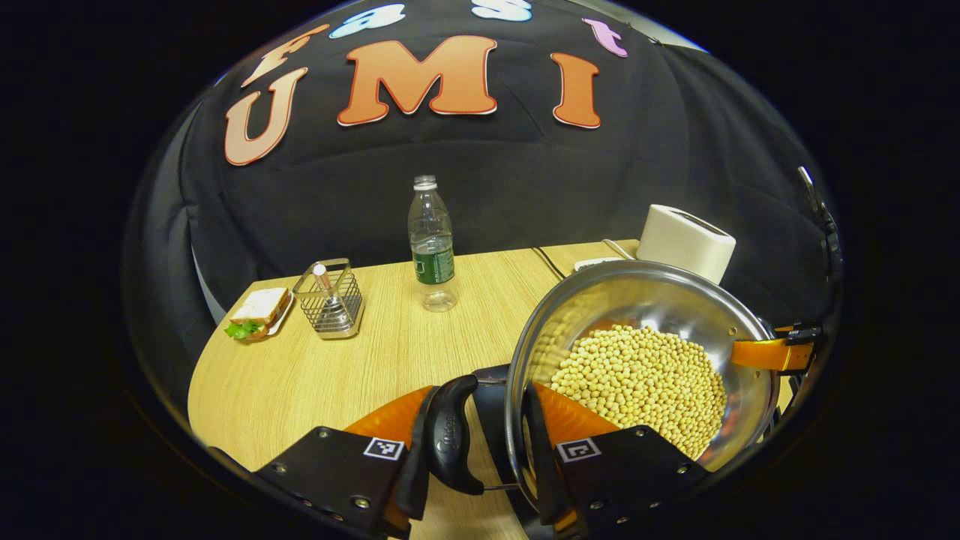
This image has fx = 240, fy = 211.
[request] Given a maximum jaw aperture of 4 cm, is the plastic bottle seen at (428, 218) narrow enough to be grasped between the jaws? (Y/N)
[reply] N
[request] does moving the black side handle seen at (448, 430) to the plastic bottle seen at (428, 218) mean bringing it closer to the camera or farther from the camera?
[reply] farther
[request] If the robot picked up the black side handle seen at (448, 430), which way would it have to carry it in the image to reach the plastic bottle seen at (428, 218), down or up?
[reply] up
